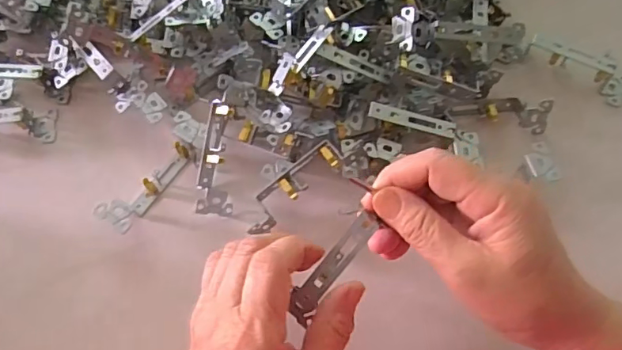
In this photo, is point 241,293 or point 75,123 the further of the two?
point 75,123

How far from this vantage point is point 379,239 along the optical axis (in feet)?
1.073

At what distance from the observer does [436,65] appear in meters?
0.437

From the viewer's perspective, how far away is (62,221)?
0.418m

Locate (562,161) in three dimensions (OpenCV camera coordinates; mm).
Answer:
(203, -11, 430)

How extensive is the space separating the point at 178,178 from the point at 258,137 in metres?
0.074

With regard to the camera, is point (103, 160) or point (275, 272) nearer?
point (275, 272)

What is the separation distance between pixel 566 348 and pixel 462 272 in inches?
2.66

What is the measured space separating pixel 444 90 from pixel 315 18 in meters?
0.118

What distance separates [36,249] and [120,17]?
0.223 meters

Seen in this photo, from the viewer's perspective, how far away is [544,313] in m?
0.271

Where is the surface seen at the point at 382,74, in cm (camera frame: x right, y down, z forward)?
(5.7, -8.0, 42.4)

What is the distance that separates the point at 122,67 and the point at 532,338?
38.6 centimetres

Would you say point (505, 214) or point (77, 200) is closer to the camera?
point (505, 214)

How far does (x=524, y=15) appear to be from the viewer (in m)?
0.495

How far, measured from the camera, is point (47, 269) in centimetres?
40.0

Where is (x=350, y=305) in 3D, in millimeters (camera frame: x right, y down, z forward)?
(22, 74, 295)

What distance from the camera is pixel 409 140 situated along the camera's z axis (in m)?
0.436

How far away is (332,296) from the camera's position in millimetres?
295

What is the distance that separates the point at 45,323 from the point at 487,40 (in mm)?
410

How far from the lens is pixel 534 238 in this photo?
274 mm
